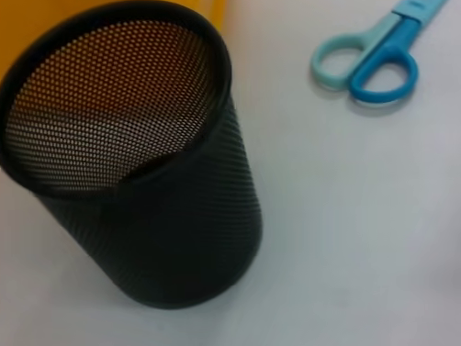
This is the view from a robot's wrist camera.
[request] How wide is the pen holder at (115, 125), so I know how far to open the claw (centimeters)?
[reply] 8 cm
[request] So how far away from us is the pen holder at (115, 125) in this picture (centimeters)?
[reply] 25 cm
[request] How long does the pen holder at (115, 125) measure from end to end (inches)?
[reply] 5 in
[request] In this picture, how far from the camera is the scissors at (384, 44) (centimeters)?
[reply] 28 cm
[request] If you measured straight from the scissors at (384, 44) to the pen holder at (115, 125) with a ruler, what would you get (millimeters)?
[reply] 143 mm
